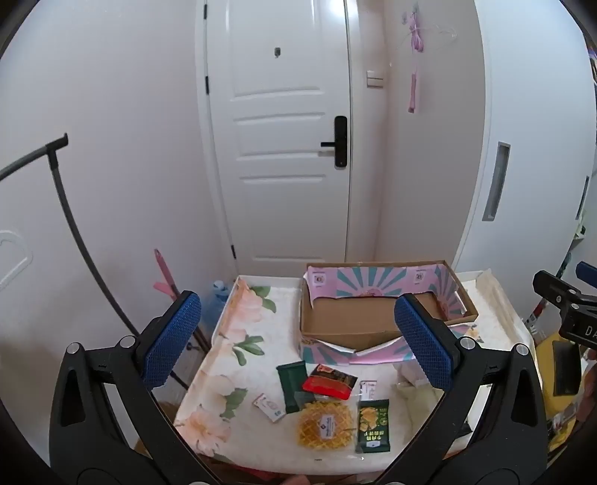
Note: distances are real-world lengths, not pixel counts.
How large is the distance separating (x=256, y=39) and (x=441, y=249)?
1250 millimetres

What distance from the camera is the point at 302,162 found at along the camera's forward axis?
120.6cm

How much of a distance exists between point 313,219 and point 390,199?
472 mm

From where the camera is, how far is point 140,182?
2.372 ft

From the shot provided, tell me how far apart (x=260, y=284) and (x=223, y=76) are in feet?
3.582

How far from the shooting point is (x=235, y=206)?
1367mm

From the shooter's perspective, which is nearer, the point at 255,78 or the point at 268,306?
the point at 268,306

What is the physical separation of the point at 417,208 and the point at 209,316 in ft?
3.243

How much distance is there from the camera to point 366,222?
4.438 feet

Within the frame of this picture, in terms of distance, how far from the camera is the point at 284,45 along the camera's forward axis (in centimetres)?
89.3

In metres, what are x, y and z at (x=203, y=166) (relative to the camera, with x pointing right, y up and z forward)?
(-0.543, 0.348, 1.191)

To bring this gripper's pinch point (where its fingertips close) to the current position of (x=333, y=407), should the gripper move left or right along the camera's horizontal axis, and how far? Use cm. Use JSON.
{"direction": "right", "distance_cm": 5.2}

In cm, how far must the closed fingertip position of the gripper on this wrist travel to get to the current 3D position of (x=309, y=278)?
33.1

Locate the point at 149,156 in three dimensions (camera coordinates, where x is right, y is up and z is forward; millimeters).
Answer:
(-606, 289, 754)

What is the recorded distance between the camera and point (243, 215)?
1.396 meters

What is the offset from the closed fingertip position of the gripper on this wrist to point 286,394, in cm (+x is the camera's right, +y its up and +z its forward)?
(-2.0, -24.1, 17.7)

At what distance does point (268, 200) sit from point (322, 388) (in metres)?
1.137

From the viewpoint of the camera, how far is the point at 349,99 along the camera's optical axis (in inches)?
39.97

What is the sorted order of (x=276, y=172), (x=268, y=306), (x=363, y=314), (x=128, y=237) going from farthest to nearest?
(x=276, y=172)
(x=128, y=237)
(x=268, y=306)
(x=363, y=314)

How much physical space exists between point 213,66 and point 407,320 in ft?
4.444

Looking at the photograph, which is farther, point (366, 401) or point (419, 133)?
point (419, 133)

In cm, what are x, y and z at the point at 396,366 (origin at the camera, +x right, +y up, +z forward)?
(17.8, -25.4, 33.8)

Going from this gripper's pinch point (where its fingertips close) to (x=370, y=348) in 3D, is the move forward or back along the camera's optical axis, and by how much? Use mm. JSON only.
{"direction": "forward", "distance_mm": 176}

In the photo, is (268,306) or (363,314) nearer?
(363,314)

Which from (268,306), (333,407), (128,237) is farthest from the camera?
(128,237)

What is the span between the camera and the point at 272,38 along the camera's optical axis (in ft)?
2.867

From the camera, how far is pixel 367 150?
1.135 meters
